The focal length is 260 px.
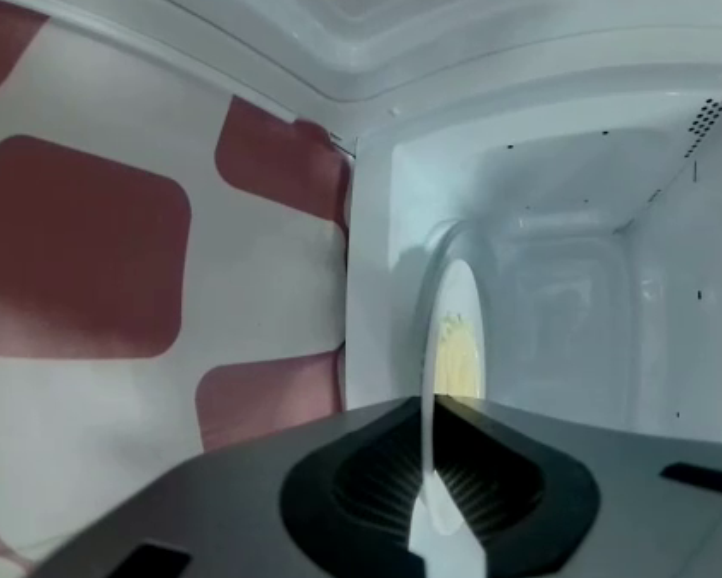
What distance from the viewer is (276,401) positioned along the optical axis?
0.423 feet

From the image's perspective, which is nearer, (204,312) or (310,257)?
(204,312)

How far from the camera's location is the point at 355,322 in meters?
0.146

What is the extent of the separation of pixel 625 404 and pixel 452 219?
312 mm

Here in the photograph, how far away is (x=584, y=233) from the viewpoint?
236mm

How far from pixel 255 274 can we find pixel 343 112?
90mm

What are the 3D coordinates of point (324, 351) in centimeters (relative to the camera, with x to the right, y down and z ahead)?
(-2.2, 3.6, 15.1)

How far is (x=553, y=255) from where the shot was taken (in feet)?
0.887

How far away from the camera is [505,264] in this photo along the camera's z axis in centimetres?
31.0

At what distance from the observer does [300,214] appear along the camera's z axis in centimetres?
14.0

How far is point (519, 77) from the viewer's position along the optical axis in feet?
0.235

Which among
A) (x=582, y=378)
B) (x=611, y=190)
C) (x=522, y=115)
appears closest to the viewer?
(x=522, y=115)

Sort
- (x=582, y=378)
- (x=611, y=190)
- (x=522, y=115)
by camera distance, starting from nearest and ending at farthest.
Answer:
1. (x=522, y=115)
2. (x=611, y=190)
3. (x=582, y=378)

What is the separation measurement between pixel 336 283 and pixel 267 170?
0.073 meters

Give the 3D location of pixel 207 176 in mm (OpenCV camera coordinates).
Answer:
(-68, -47, 104)

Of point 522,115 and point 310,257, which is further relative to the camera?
point 310,257

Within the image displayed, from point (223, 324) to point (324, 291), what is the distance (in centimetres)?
5.7

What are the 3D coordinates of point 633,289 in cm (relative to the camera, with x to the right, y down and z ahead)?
(30.4, 0.7, 19.3)

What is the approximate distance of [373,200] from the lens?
0.452 feet

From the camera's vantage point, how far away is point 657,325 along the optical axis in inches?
6.04

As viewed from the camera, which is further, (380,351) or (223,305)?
(380,351)

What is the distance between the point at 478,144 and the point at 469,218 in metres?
0.103

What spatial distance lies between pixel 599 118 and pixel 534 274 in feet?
0.837
